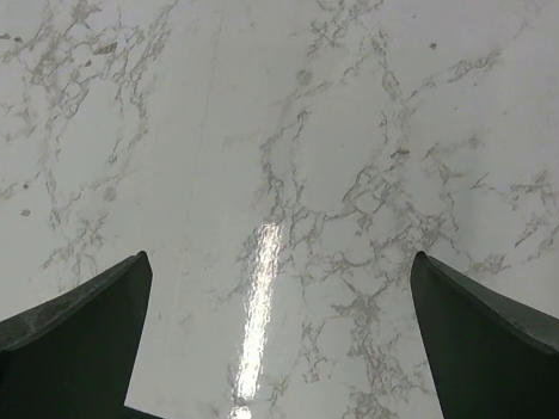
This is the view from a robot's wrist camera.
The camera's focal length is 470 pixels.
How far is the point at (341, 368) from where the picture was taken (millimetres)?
about 330mm
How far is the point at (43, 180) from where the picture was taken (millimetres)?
about 429mm
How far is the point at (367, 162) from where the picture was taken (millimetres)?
about 339mm
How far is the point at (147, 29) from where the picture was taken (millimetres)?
about 411mm
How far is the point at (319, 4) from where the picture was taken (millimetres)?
about 363mm
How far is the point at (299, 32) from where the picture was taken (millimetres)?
about 366mm
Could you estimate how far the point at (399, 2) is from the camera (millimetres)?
about 343mm
